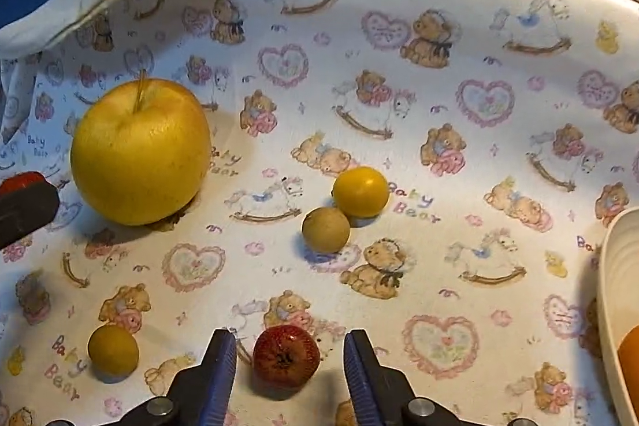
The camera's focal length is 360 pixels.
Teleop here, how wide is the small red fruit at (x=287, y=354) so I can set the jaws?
It measures about 0.025 m.
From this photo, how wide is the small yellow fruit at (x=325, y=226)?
0.023 m, roughly.
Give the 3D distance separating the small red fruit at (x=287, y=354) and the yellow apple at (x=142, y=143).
Approximately 0.121 m.
